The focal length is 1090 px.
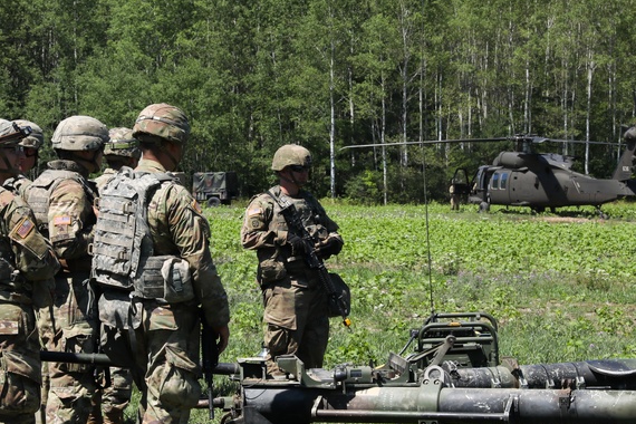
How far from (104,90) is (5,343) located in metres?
43.5

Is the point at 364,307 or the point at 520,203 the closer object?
the point at 364,307

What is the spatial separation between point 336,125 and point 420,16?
20.4 ft

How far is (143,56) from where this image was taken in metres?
50.3

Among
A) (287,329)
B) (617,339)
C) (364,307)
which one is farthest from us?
(364,307)

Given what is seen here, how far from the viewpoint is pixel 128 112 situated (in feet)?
156

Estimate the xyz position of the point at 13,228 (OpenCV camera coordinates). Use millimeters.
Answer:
(-1553, 83, 5474)

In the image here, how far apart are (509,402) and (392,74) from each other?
43.4m

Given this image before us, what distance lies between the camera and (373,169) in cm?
5057

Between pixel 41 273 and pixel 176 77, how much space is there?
140 feet

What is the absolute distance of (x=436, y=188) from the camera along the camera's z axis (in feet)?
156

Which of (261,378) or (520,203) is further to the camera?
(520,203)

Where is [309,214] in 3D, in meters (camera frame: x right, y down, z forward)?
(-0.06, 0.02, 7.94)

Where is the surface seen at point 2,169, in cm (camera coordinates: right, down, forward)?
(-170, -23, 578)

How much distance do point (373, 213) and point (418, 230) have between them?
392 inches

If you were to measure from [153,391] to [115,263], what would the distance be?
69 centimetres

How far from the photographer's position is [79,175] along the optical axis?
23.3ft

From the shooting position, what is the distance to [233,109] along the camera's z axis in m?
49.0

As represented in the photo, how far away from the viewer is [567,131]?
158 ft

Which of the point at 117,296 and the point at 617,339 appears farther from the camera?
the point at 617,339

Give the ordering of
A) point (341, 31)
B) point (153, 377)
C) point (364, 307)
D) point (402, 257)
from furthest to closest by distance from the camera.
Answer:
point (341, 31)
point (402, 257)
point (364, 307)
point (153, 377)

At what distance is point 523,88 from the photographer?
50704 millimetres

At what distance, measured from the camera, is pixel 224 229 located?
2506 centimetres
